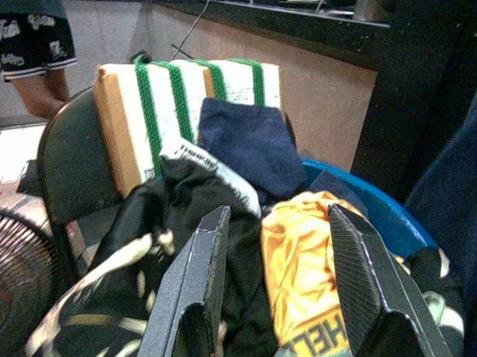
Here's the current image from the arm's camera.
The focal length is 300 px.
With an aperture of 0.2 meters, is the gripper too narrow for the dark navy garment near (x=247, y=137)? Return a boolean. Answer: false
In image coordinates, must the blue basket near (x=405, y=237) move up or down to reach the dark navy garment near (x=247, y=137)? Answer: up
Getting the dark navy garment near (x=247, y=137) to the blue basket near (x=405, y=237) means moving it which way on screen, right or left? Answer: right
